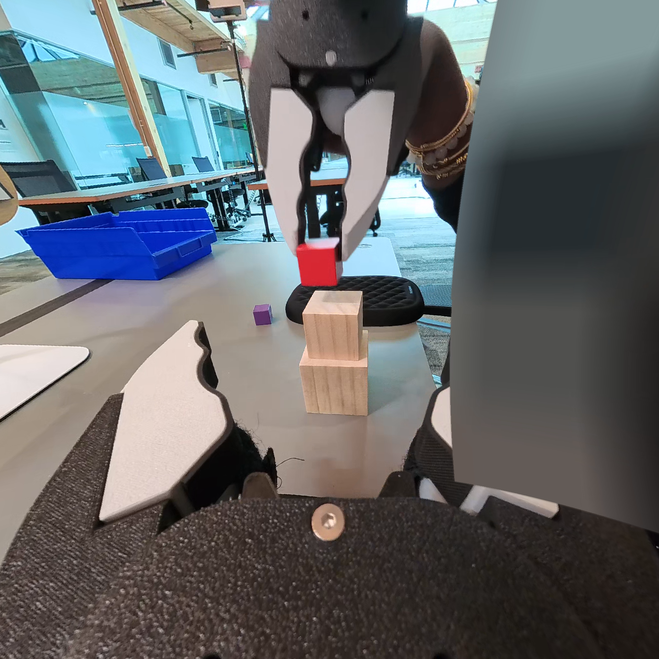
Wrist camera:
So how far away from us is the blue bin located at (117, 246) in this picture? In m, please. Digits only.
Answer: 0.505
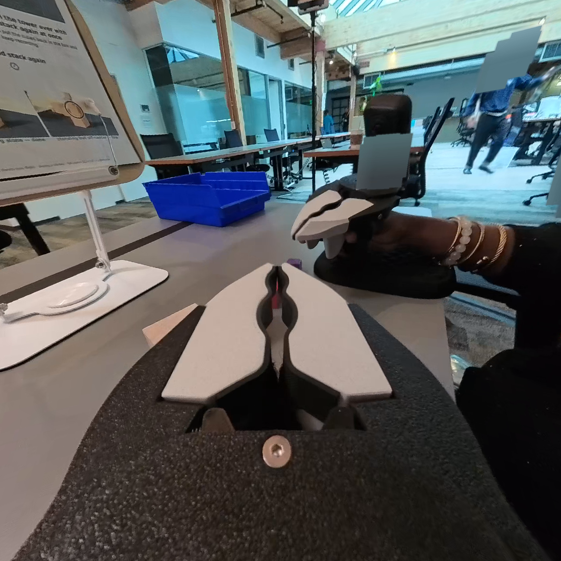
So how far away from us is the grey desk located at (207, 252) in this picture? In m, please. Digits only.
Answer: 0.474
